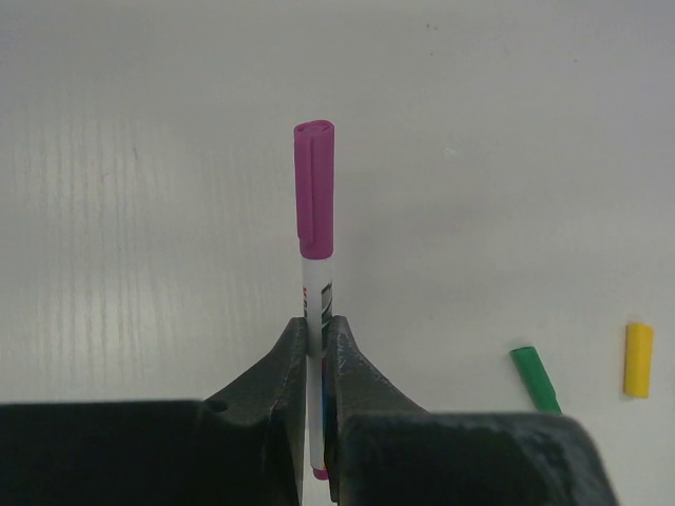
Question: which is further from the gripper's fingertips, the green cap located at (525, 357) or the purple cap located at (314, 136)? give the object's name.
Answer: the green cap

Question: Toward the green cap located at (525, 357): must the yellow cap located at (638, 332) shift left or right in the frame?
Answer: left

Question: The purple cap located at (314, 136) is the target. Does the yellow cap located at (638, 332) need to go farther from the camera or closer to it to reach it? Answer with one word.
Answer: closer

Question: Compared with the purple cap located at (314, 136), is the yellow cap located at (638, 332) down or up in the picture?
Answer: down

